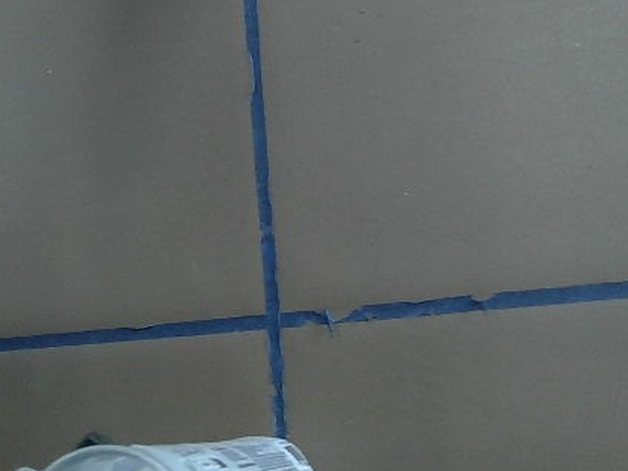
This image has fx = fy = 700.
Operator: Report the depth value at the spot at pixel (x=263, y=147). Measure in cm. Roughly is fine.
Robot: 49cm.
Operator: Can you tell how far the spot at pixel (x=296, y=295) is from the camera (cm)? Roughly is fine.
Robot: 46cm.
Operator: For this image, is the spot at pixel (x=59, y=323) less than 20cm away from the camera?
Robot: No.
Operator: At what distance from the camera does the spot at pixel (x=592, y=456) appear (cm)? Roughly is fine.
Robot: 40cm.
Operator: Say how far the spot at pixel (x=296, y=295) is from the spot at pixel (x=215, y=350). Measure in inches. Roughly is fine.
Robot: 3in.
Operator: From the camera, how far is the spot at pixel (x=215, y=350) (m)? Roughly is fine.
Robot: 0.46m.
